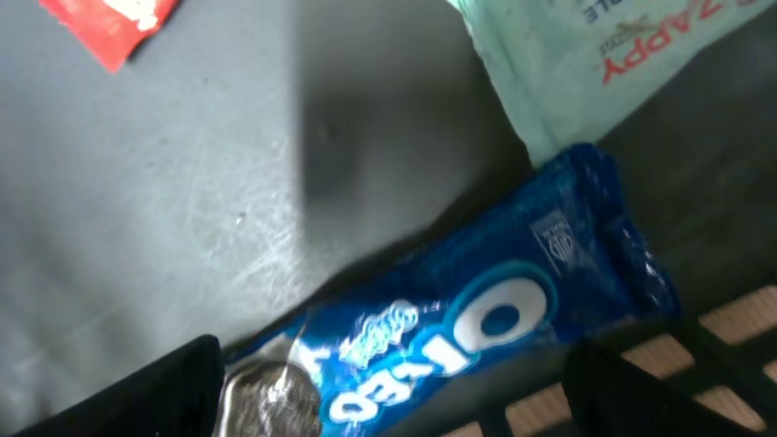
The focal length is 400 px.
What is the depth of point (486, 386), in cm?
14.0
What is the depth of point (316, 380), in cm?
12.1
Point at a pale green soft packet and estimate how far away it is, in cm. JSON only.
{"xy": [538, 38], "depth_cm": 10.8}
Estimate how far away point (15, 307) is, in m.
0.147
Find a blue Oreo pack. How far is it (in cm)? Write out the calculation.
Location: (543, 274)
Edges: (305, 381), (633, 226)
Span in the image = √((633 − 305)² + (381 − 226)²) = 363 px
Physical span ≈ 10.6 cm
Distance from the camera = focal length × physical span ÷ span in the image = 400 × 10.6 ÷ 363 = 11.7 cm
